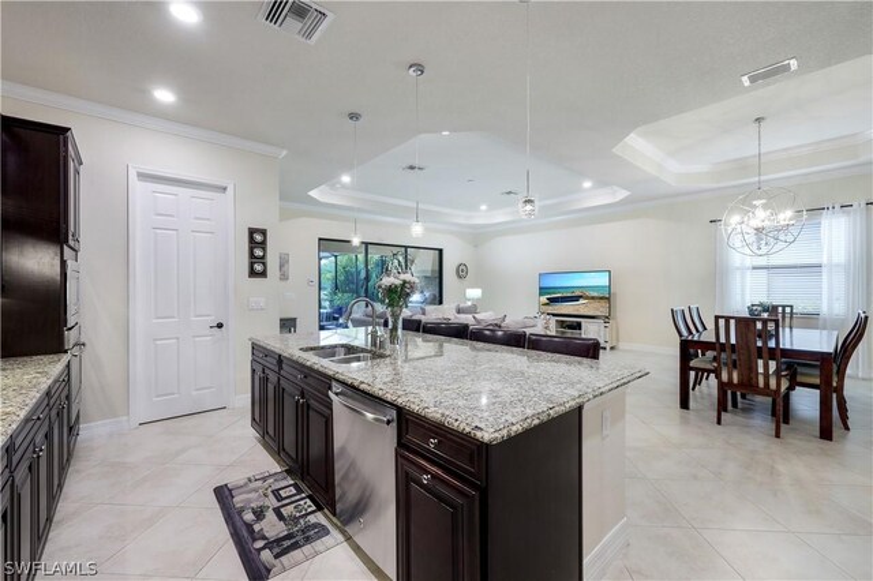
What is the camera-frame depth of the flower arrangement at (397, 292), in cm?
260.2
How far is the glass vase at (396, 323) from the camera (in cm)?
273.4
